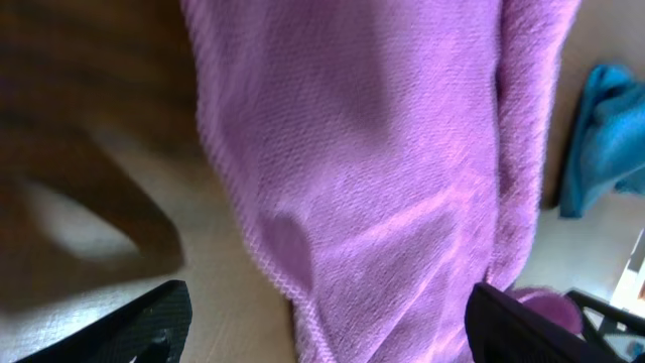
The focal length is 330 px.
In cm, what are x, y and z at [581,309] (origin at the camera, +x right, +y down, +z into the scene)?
(19.3, 9.6, 24.5)

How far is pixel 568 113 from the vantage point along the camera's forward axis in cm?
25.9

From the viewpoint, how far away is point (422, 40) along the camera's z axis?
13.3 centimetres

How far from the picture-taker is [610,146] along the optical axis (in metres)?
0.243

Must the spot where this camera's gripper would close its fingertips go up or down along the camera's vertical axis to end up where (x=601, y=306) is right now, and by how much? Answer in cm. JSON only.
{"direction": "down", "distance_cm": 5.8}

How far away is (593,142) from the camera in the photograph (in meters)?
0.246

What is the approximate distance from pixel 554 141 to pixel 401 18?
20.6 cm

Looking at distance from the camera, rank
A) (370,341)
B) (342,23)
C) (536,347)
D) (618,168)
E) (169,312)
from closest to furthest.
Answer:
(536,347) < (169,312) < (342,23) < (370,341) < (618,168)

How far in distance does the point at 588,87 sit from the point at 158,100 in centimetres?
31.0

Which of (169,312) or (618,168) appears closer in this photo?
(169,312)

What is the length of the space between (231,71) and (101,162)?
1.65 inches

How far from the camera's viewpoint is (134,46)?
0.263 ft

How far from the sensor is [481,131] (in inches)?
6.78

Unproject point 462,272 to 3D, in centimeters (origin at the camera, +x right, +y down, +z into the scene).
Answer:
(8.4, 5.6, 20.0)

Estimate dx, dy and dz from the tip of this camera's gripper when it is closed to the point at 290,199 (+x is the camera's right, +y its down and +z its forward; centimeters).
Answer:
(-1.1, -2.8, 2.2)

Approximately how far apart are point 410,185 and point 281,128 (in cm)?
7.3

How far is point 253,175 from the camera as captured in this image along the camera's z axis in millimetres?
106

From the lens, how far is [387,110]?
134 mm

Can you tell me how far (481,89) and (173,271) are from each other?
0.522 feet

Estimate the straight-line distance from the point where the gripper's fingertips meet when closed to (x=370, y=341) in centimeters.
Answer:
8.3

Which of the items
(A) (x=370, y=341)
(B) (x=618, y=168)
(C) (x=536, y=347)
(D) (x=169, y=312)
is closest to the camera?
(C) (x=536, y=347)

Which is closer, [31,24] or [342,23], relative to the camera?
[31,24]

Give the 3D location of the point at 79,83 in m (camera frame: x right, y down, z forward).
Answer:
(-0.058, -0.023, 0.076)

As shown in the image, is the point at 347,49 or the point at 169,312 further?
the point at 347,49

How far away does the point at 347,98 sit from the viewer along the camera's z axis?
0.121m

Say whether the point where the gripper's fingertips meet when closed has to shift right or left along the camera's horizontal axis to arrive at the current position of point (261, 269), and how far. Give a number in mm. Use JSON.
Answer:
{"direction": "left", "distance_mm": 24}

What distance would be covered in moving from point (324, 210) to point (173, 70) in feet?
0.233
